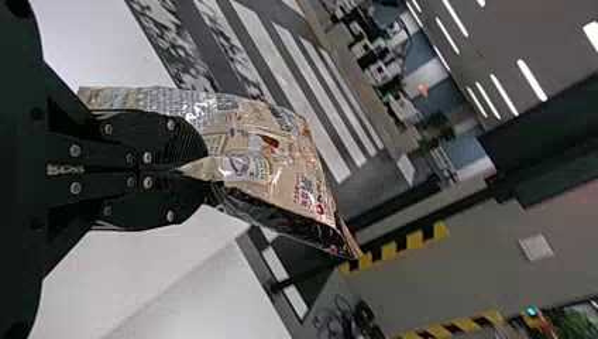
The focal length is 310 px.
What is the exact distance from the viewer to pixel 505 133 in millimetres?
1180

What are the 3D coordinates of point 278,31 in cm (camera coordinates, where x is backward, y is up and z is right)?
(-405.3, 181.0, -33.6)

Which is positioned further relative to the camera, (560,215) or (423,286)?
(423,286)

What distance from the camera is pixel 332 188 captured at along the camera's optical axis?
9.470 feet

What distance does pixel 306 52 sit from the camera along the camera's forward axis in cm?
472.8

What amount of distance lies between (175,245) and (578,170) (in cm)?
134.2

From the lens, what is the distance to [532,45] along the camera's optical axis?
14.304ft

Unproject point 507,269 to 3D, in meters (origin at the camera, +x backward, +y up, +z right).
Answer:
(-1.821, -0.605, 1.218)

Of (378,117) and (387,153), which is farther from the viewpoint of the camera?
(378,117)

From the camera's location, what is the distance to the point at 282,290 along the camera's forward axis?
1643 mm

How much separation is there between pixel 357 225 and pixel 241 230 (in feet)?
5.69

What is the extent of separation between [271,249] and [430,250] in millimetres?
1045

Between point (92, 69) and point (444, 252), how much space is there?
2064 mm

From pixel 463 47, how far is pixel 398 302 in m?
8.33

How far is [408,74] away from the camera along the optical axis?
554.82 inches

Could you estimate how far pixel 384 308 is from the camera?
7.085ft

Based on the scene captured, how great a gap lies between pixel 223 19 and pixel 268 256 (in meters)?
2.22

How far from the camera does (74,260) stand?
0.28 metres

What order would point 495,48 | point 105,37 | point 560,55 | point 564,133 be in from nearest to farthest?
point 105,37
point 564,133
point 560,55
point 495,48

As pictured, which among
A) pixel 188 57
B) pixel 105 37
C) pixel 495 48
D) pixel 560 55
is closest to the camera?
pixel 105 37

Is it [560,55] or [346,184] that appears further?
[560,55]

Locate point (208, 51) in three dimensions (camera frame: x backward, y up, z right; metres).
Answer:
(-2.268, 0.867, -0.712)

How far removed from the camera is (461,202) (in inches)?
45.76
